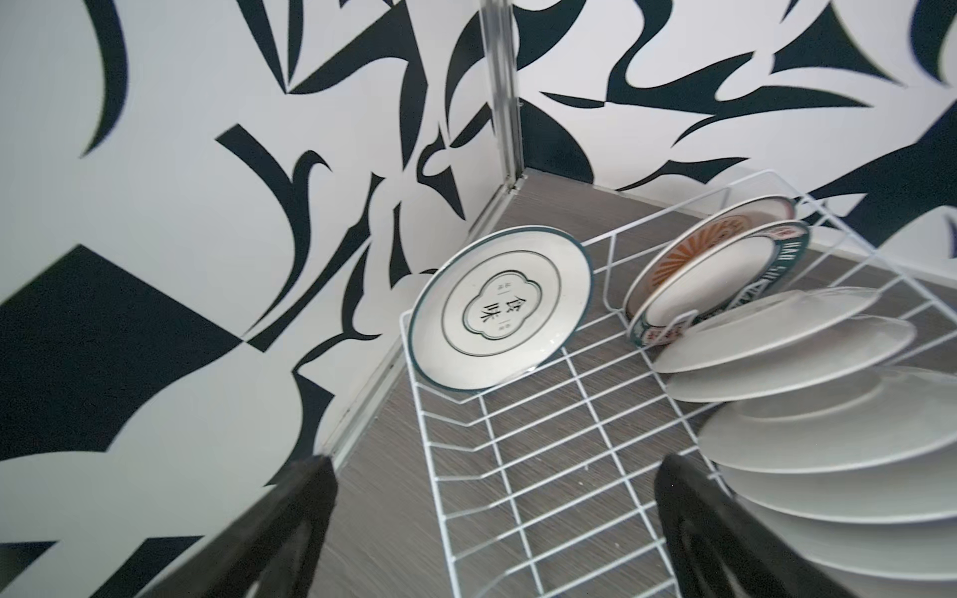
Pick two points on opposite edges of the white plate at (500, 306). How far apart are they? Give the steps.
Physical size ≈ 18.9 cm
Edge pixels: (409, 350), (589, 263)
Size in pixels = √((589 - 409)² + (350 - 263)²) = 200 px
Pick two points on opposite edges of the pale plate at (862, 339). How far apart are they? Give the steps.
Physical size ≈ 3.3 cm
Edge pixels: (786, 345), (800, 388)
Size in pixels = √((800 - 786)² + (388 - 345)²) = 45 px
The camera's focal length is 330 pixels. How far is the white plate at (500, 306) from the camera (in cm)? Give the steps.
Distance = focal length · physical size / size in pixels = 330 · 18.9 / 200 = 31.2 cm
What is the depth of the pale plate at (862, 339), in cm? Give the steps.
Distance = focal length · physical size / size in pixels = 330 · 3.3 / 45 = 24.2 cm
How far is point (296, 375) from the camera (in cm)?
38.4
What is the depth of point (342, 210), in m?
0.365
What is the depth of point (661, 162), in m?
0.502
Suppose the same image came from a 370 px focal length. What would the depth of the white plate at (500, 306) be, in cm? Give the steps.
Distance = focal length · physical size / size in pixels = 370 · 18.9 / 200 = 35.0 cm
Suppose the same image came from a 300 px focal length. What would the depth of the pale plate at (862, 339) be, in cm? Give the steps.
Distance = focal length · physical size / size in pixels = 300 · 3.3 / 45 = 22.0 cm
